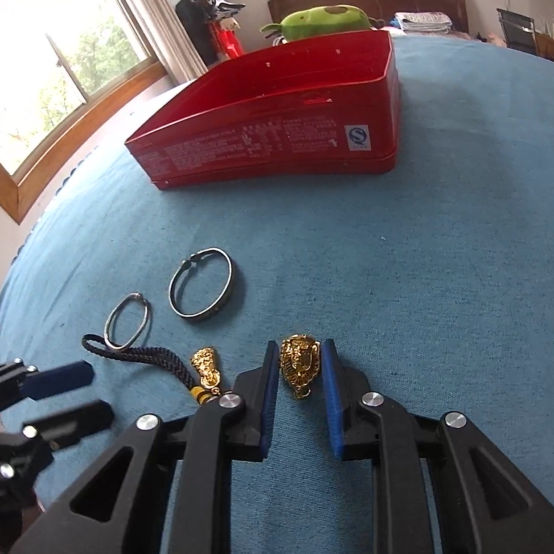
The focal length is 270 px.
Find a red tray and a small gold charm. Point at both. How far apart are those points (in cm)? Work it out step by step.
Red tray: pixel (311, 106), depth ≈ 14.4 cm
Small gold charm: pixel (298, 349), depth ≈ 12.3 cm
Offset in the image plane ≈ 13.8 cm
Depth offset = 14.4 − 12.3 = 2.1 cm
Distance = √(offset in the image plane² + depth offset²) = √(13.8² + 2.1²) = 14.0 cm
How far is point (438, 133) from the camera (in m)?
0.18
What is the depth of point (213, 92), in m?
0.31
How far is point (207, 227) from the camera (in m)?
0.20
